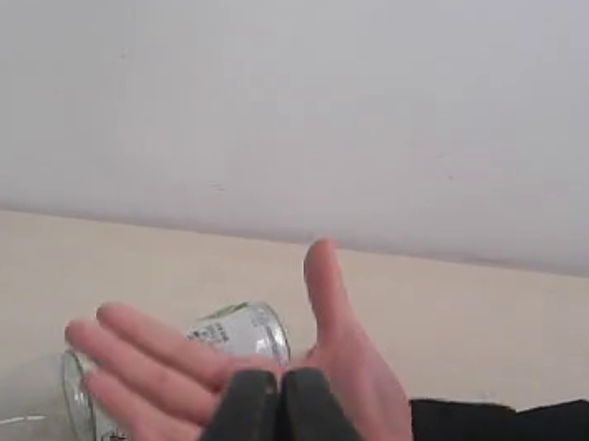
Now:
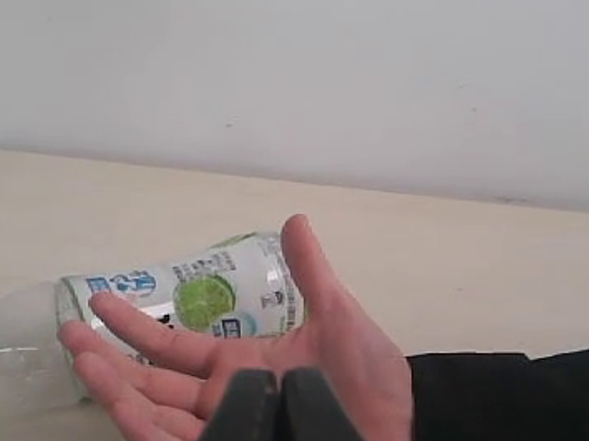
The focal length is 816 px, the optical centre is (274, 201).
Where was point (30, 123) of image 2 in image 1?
[36, 187]
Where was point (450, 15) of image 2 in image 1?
[429, 91]
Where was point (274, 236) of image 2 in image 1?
[264, 306]
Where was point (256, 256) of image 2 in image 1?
[246, 327]
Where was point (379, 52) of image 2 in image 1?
[363, 124]
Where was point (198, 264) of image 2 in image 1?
[193, 334]
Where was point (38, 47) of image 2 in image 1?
[45, 117]
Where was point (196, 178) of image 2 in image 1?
[192, 240]
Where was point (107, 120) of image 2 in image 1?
[108, 184]
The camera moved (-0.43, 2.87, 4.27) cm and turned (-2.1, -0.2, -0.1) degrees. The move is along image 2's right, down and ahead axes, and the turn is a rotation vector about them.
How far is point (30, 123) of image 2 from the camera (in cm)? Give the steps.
Match in image 1: (36, 187)
Lens distortion: small
Without the rotation = (36, 187) rotated by (2.1, 0.2, 0.1) degrees = (39, 157)
Disparity in y = 157 - 123 = 34 px
Pixels from centre = 157 - 201 = -44 px
Depth = (focal length * move down - pixels from centre * move ahead) / disparity = (816 * 2.87 - (-44) * 4.27) / 34 = (2341.92 - (-187.88)) / 34 = 2529.8 / 34 = 74.4 cm
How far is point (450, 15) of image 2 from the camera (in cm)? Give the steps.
Match in image 1: (429, 91)
Lens distortion: small
Without the rotation = (429, 91) rotated by (2.1, 0.2, 0.1) degrees = (433, 61)
Disparity in y = 61 - 15 = 46 px
Pixels from centre = 61 - 201 = -140 px
Depth = (focal length * move down - pixels from centre * move ahead) / disparity = (816 * 2.87 - (-140) * 4.27) / 46 = (2341.92 - (-597.8)) / 46 = 2939.72 / 46 = 63.9 cm
